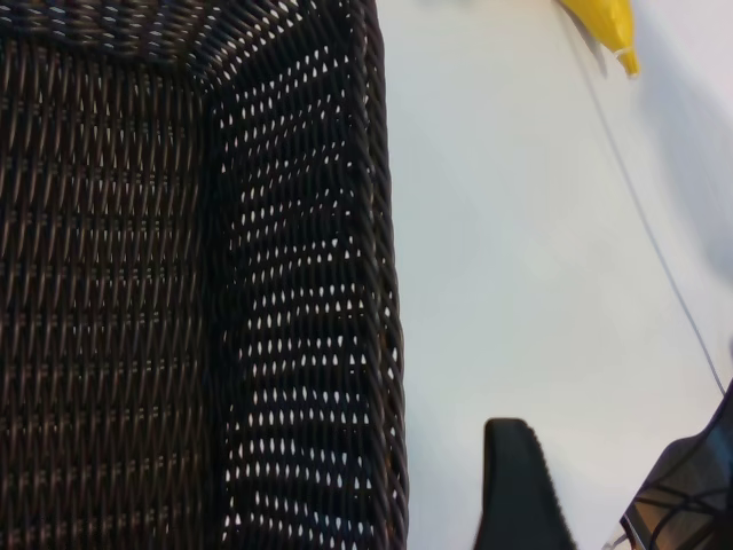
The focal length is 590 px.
Prompt: Between the surface at [483, 342] and the surface at [187, 433], which is further from where the shot was taken?
A) the surface at [187, 433] B) the surface at [483, 342]
Response: B) the surface at [483, 342]

Prompt: Tell which is farther away: the surface at [410, 275] or the surface at [637, 421].
A) the surface at [410, 275] B) the surface at [637, 421]
Response: B) the surface at [637, 421]

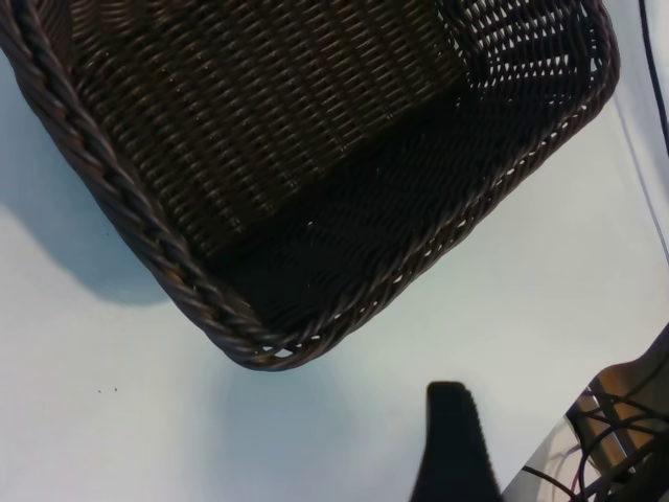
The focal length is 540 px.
Prompt: Between the surface at [429, 51] and the surface at [314, 237], which is further from where the shot was taken?
A) the surface at [429, 51] B) the surface at [314, 237]
Response: A) the surface at [429, 51]

Prompt: Tell which is farther away: the surface at [545, 458] or the surface at [83, 325].
A) the surface at [545, 458] B) the surface at [83, 325]
Response: A) the surface at [545, 458]

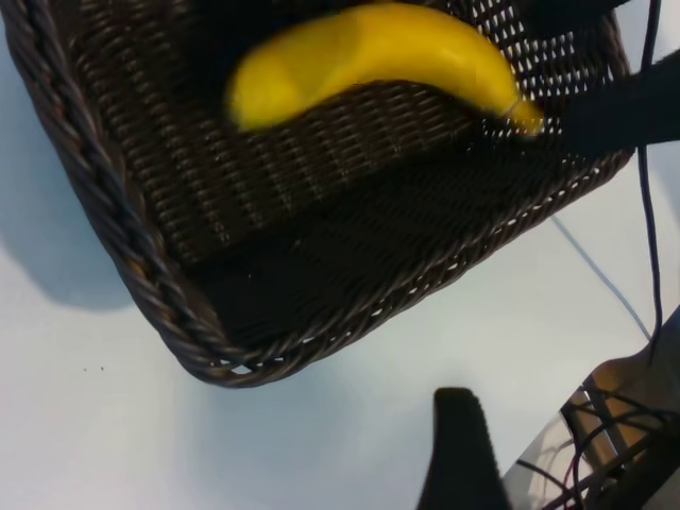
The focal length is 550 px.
Prompt: Between the surface at [381, 327] and the surface at [108, 113], which is further from where the shot was taken?
A) the surface at [381, 327] B) the surface at [108, 113]
Response: A) the surface at [381, 327]

Prompt: Tell which is farther away: the surface at [560, 248] or the surface at [296, 437].
A) the surface at [560, 248] B) the surface at [296, 437]
Response: A) the surface at [560, 248]

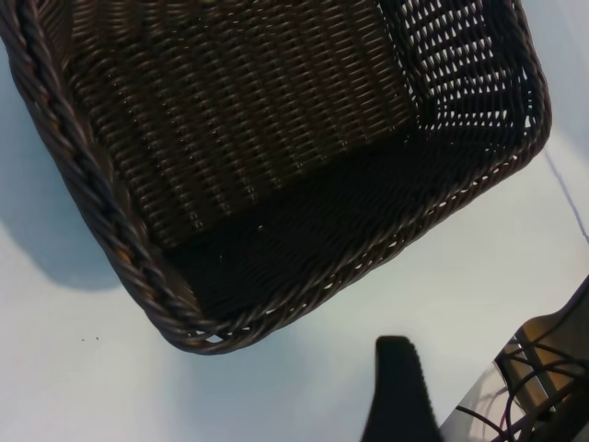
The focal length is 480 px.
Prompt: Between the surface at [489, 119] and the surface at [85, 379], which is further from where the shot was taken?
A) the surface at [489, 119] B) the surface at [85, 379]
Response: A) the surface at [489, 119]

Prompt: Tell which is farther away: the surface at [246, 105] or the surface at [19, 167].
A) the surface at [19, 167] B) the surface at [246, 105]
Response: B) the surface at [246, 105]

